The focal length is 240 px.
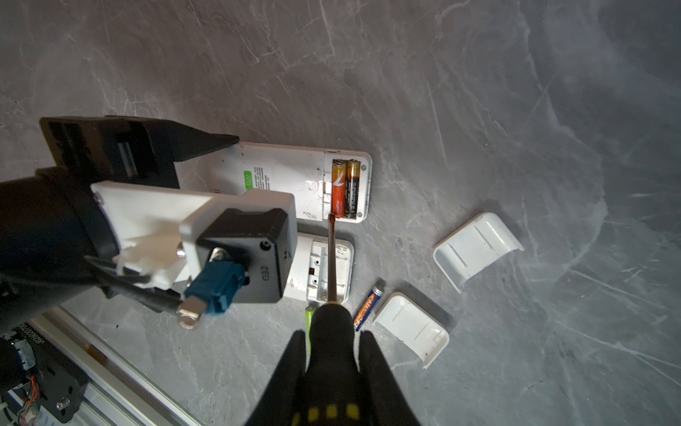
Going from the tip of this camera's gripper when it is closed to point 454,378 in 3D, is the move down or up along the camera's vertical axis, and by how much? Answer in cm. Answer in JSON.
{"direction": "down", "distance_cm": 8.7}

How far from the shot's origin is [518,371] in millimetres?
193

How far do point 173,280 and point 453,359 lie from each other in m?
0.219

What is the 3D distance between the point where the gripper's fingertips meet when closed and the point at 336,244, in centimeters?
11.0

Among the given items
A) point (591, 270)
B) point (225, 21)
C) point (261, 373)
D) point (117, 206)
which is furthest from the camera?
point (261, 373)

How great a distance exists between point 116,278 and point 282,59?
19.0 centimetres

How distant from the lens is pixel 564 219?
177mm

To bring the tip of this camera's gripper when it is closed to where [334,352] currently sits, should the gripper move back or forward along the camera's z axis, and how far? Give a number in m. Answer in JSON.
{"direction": "back", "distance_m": 0.020}

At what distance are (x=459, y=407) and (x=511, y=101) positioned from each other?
0.237 meters

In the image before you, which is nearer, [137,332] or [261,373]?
[261,373]

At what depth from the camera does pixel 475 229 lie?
7.41 inches

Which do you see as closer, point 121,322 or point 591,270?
point 591,270

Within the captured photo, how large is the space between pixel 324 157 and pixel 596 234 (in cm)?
20.7

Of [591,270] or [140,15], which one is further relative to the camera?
[140,15]

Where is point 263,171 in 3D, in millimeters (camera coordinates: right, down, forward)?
(-58, -27, 201)

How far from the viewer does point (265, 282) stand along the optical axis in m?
0.094

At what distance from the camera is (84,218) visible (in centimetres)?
10.9

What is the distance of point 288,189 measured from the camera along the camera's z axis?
201 mm

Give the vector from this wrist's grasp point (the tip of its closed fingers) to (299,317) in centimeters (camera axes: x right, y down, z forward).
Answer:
(-3.1, 5.0, 13.4)

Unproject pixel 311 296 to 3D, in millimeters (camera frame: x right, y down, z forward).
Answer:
(-18, 73, 207)

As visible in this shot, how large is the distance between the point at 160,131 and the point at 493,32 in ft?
0.755

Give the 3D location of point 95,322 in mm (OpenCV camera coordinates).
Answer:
(-283, 131, 285)

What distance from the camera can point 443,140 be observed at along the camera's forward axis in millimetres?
189

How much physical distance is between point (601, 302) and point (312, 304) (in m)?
0.224

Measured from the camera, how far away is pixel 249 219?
0.321ft

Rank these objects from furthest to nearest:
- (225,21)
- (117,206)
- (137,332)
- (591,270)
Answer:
1. (137,332)
2. (225,21)
3. (591,270)
4. (117,206)

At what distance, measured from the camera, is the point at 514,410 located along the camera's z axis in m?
0.196
